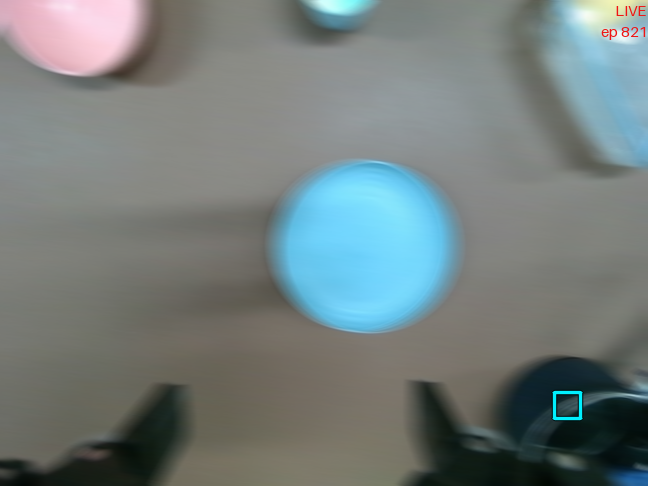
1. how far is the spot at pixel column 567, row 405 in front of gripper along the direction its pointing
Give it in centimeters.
22.5 cm.
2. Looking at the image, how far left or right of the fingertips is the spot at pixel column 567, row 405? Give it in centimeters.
Right by 26.5 cm.
